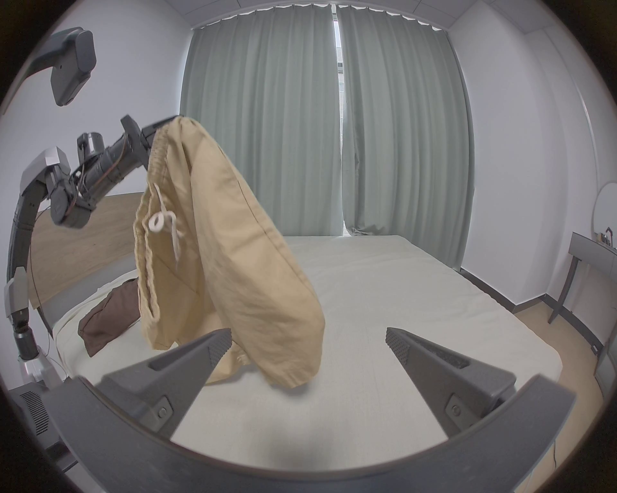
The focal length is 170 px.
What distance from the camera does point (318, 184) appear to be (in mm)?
1329

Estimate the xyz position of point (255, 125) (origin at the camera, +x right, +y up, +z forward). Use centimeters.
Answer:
(-44.9, 104.1, 119.5)

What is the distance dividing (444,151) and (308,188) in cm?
131.2

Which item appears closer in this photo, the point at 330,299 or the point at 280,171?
the point at 330,299

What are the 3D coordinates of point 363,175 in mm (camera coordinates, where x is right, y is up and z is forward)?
(460, 588, 1260)

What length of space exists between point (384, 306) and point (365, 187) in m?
1.050

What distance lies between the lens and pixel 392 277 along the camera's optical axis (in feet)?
2.322

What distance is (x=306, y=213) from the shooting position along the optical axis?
142.6 centimetres

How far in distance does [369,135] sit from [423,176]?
59.6 cm

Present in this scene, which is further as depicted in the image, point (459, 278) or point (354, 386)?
point (459, 278)

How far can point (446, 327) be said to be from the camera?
37.9cm

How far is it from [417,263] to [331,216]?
2.623 feet

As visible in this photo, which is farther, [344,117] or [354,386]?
[344,117]

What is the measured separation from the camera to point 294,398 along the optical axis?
0.255 m

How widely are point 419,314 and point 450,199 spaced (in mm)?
1418

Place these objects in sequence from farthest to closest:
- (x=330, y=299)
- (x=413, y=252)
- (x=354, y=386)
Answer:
(x=413, y=252) → (x=330, y=299) → (x=354, y=386)

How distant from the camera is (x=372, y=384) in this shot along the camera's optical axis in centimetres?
26.9

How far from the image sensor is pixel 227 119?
1155 millimetres

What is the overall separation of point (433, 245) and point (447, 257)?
265mm

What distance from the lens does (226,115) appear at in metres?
1.142

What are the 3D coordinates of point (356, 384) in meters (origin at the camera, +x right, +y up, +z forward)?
(0.101, -0.286, 0.274)

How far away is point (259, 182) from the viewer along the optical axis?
1.352 meters

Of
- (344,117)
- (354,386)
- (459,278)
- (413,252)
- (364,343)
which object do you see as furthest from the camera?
(344,117)
